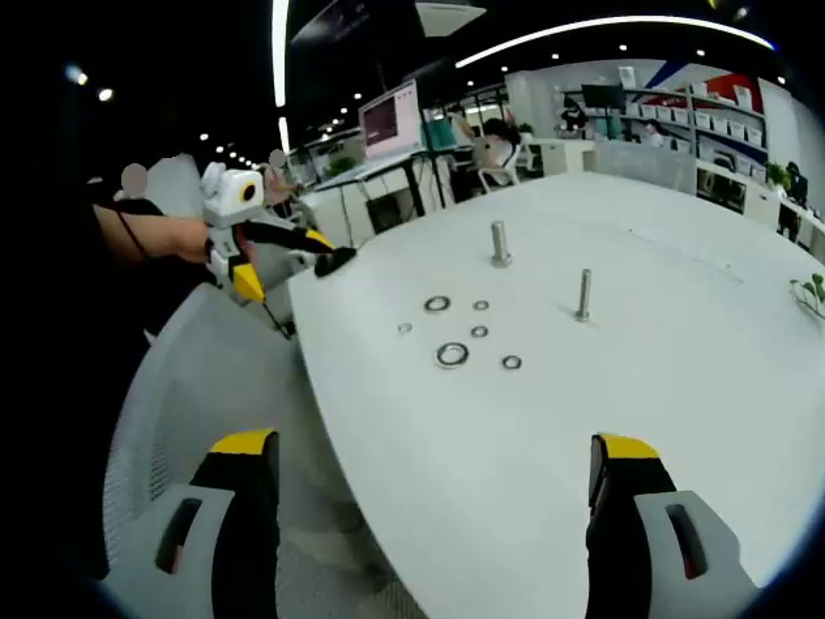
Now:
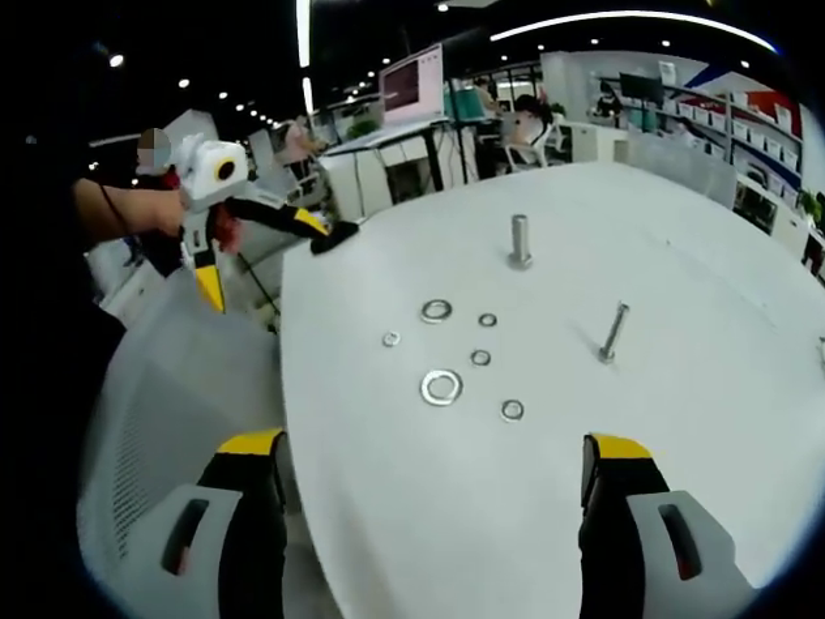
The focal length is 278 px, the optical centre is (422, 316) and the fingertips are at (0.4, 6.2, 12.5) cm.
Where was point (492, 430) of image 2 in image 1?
[497, 380]
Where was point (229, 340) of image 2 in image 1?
[251, 346]
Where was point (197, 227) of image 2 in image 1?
[226, 240]
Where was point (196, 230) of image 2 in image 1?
[225, 242]
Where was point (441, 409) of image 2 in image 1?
[452, 371]
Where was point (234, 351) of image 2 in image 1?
[255, 356]
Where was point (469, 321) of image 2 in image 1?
[465, 308]
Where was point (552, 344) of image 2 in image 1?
[537, 315]
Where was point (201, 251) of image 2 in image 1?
[234, 255]
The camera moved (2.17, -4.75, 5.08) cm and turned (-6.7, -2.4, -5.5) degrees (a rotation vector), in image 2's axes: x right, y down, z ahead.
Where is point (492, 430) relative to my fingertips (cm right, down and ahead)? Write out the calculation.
In image 1: (497, 380)
Lens distortion: too large to triangulate
Depth: about 18.3 cm
Right of the camera: about 5.0 cm
Down from the camera: about 8.1 cm
From the fingertips = (right, down, depth) - fingertips = (5.0, 8.1, 18.3) - (0.4, 6.2, 12.5) = (4.6, 1.9, 5.8) cm
Between the fingers? no
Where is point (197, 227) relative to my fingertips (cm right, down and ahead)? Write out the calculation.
In image 1: (226, 240)
Lens distortion: too large to triangulate
Depth: about 18.0 cm
Right of the camera: about -20.4 cm
Down from the camera: about -8.1 cm
From the fingertips = (right, down, depth) - fingertips = (-20.4, -8.1, 18.0) - (0.4, 6.2, 12.5) = (-20.8, -14.3, 5.5) cm
Between the fingers? no
